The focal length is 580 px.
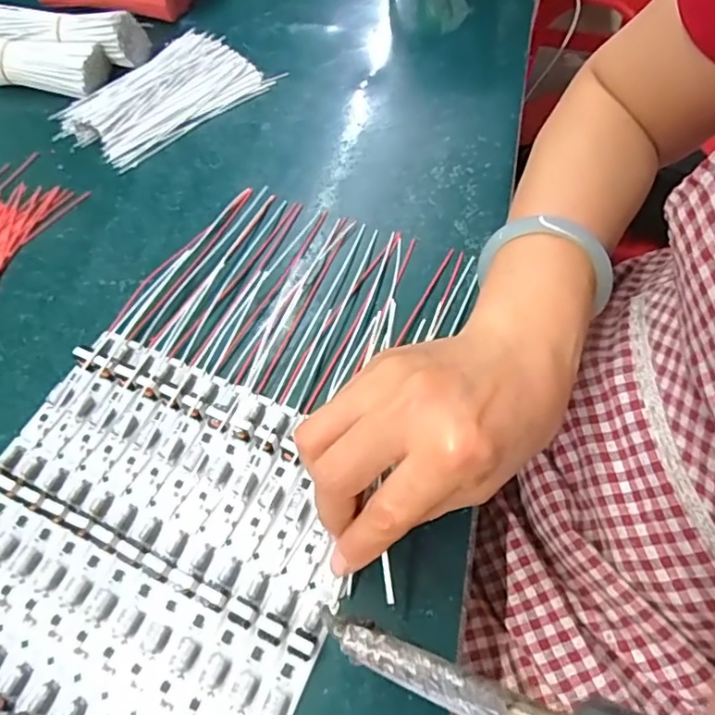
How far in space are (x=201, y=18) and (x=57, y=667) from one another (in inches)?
20.91

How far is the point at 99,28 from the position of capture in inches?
18.67

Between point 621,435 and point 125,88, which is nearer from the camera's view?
point 621,435

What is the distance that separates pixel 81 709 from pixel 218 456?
11.8cm

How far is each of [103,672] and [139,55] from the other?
1.580ft

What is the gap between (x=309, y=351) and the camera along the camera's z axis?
1.115ft

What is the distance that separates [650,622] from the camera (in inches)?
12.05

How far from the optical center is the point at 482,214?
389 mm

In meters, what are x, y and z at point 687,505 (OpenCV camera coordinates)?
(0.163, 0.072, 0.292)

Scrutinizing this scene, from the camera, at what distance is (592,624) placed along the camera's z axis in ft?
1.054

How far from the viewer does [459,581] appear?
0.901 feet

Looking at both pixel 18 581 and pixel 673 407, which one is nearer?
pixel 18 581

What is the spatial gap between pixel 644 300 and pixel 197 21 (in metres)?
0.463

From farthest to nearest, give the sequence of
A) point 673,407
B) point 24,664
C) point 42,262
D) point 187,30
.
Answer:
point 187,30
point 42,262
point 673,407
point 24,664

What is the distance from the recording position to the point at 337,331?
34.6 centimetres

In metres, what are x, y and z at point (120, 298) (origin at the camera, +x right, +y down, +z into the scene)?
(-0.153, -0.039, 0.367)

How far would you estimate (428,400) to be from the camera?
8.64 inches

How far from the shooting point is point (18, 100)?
0.498 metres

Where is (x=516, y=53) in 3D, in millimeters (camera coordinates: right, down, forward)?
(139, -267, 490)

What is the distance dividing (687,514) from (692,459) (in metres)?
0.027

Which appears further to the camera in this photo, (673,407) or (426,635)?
(673,407)

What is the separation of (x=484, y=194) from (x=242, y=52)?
27.1 cm

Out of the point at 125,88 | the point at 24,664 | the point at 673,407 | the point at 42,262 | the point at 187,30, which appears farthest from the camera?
the point at 187,30
